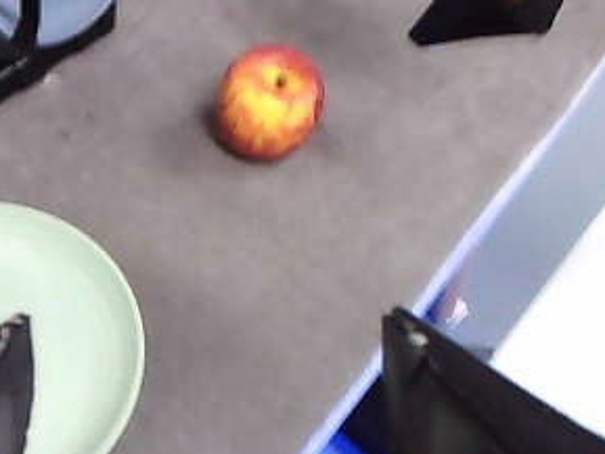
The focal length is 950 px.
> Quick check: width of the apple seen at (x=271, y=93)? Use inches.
approx. 2.8 in
